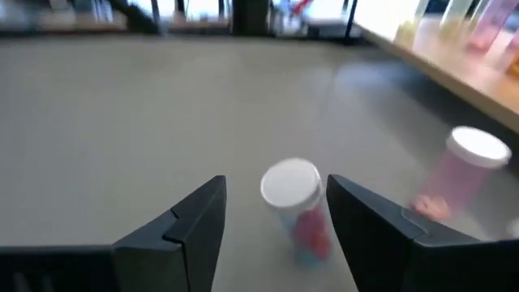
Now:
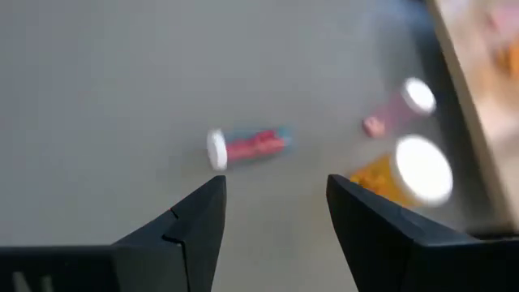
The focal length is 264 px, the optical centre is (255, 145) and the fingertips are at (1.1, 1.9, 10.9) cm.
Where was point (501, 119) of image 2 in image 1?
out of view
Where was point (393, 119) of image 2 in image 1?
[455, 190]
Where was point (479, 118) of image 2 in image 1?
out of view
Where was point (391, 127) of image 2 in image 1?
[457, 203]
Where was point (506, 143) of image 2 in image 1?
out of view
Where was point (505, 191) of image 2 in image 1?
out of view
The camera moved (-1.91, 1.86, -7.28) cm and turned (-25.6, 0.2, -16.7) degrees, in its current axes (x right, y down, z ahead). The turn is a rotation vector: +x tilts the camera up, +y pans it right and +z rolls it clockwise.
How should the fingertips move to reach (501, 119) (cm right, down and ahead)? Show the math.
Match in image 1: out of view, so can't triangulate
Depth: about 24.4 cm
Right of the camera: about 23.1 cm
Down from the camera: about -2.4 cm
Offset = (right, down, depth) - fingertips = (23.1, -2.4, 24.4) - (1.1, 1.9, 10.9) = (22.0, -4.3, 13.5) cm
Would closing now pinch that exact spot? no
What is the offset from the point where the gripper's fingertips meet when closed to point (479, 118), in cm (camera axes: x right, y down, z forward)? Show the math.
Match in image 1: out of view, so can't triangulate
Depth: about 24.1 cm
Right of the camera: about 20.8 cm
Down from the camera: about -2.5 cm
Offset = (right, down, depth) - fingertips = (20.8, -2.5, 24.1) - (1.1, 1.9, 10.9) = (19.7, -4.4, 13.2) cm
Would closing now pinch that exact spot? no
